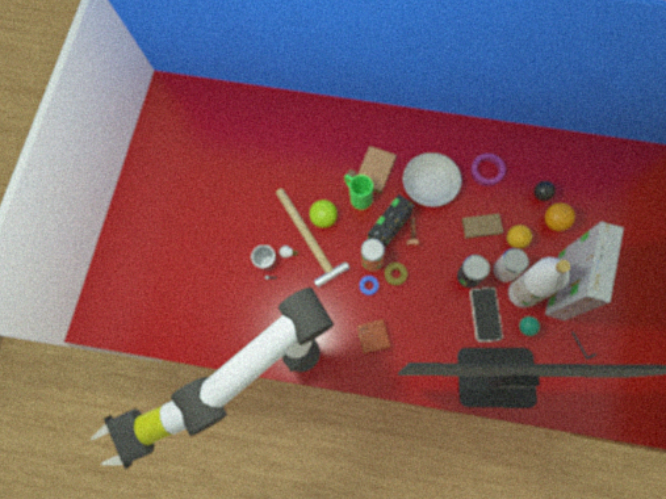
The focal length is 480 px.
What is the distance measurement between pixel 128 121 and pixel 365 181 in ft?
2.650

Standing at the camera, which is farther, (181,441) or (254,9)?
(181,441)

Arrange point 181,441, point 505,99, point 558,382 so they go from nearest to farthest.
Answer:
1. point 558,382
2. point 505,99
3. point 181,441

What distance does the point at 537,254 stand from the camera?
143.7 cm

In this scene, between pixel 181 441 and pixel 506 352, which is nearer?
pixel 506 352

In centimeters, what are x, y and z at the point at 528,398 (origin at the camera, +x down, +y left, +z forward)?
(42.3, -55.3, 130.4)

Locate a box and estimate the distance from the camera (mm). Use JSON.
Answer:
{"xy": [373, 336], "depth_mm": 1371}

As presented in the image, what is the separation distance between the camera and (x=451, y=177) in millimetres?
1515

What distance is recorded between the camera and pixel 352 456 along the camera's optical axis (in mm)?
1943

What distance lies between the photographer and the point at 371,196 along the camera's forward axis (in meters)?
1.463

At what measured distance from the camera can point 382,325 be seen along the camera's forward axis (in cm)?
137.9

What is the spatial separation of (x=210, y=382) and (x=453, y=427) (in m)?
1.301

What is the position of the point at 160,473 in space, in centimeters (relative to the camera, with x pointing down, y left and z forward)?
(92.5, 70.6, 198.2)

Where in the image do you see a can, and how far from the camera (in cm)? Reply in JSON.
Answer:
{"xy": [372, 255], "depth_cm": 134.8}

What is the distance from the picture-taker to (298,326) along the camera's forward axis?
0.973m

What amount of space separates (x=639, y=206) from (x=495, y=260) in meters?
0.495

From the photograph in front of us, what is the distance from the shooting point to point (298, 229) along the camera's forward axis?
150.2 centimetres

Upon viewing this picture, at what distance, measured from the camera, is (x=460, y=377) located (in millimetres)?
1336

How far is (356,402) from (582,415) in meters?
0.954
